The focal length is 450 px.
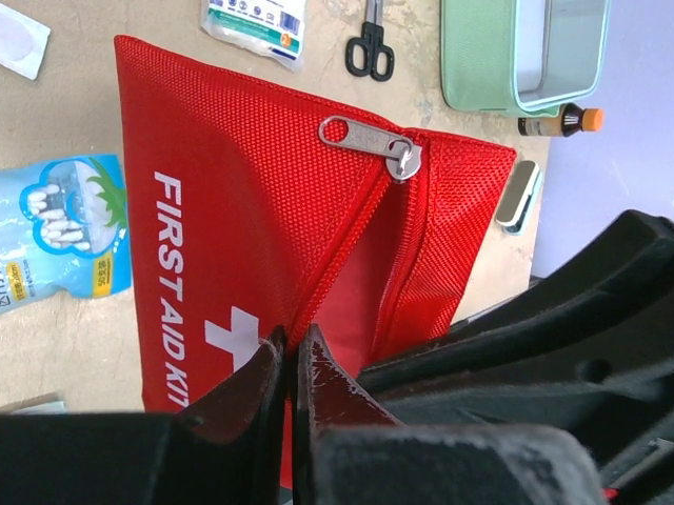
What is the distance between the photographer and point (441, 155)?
11.2 cm

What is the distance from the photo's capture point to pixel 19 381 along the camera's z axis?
0.890 feet

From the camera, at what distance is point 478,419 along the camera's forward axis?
0.154 meters

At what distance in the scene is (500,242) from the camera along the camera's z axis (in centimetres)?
69.2

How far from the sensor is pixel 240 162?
13.3cm

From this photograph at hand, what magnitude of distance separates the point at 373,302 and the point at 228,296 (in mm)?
54

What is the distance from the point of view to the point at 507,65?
44.7 cm

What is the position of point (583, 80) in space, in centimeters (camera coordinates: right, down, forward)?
(33.0, -23.0, 61.3)

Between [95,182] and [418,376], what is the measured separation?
22.5 centimetres

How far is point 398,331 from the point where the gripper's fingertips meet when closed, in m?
0.033

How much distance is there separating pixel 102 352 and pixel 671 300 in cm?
31.5

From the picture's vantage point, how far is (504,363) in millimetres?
162

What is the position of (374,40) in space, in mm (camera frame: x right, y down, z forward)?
(34, -195, 417)

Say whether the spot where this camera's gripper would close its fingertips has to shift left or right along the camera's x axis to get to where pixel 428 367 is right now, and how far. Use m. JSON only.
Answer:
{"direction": "right", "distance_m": 0.043}

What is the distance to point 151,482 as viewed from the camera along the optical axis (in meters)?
0.032

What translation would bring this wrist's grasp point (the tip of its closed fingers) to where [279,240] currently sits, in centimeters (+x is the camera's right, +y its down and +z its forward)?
(-0.4, -3.0, -2.1)

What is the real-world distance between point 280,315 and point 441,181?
0.060m

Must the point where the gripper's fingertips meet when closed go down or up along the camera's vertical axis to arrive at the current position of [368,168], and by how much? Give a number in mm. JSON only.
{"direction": "up", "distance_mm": 47}

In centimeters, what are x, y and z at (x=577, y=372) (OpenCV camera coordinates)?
(7.3, 3.6, 13.8)

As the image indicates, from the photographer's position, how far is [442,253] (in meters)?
0.130

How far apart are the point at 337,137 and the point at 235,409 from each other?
0.236 ft

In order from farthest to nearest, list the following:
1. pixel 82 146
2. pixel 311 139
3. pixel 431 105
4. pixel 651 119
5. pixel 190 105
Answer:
1. pixel 651 119
2. pixel 431 105
3. pixel 82 146
4. pixel 190 105
5. pixel 311 139

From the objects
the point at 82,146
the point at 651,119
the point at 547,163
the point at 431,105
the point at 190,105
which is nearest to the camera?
the point at 190,105

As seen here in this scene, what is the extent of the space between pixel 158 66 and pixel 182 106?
18 millimetres

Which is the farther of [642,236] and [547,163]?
[547,163]

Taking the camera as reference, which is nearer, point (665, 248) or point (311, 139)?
point (311, 139)

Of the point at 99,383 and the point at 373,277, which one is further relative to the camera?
the point at 99,383
